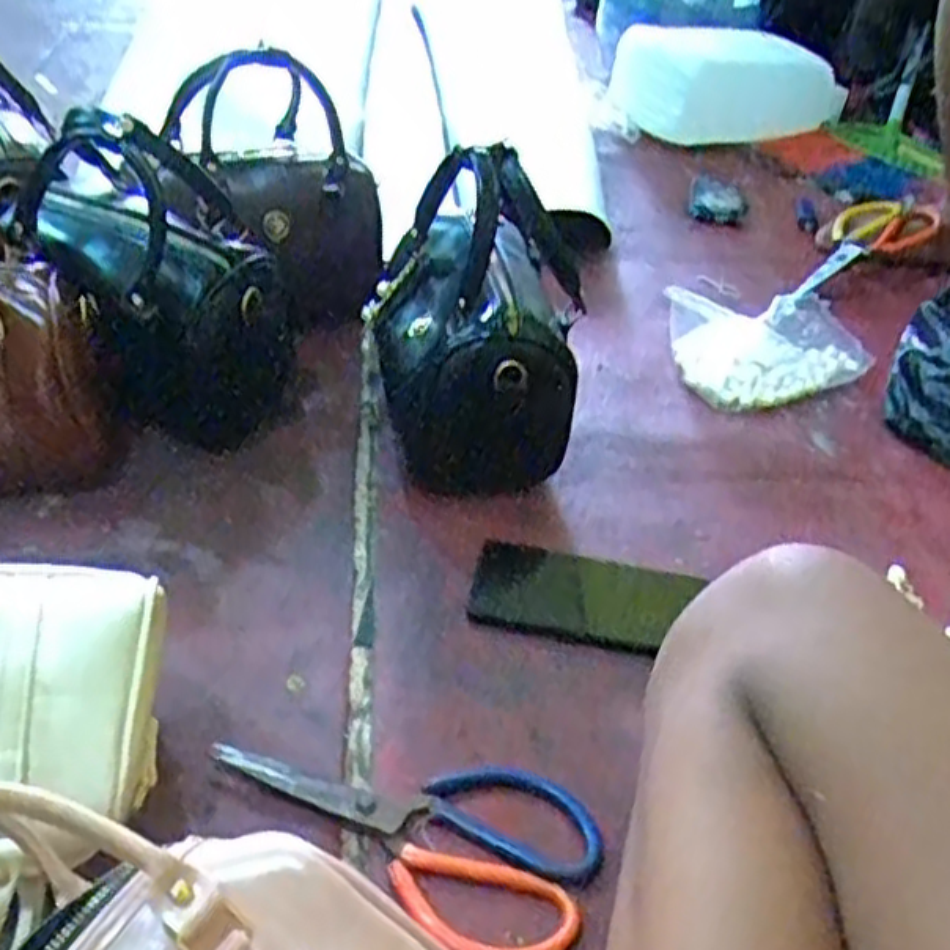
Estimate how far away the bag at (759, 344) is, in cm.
95.4
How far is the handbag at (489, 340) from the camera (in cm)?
78.3
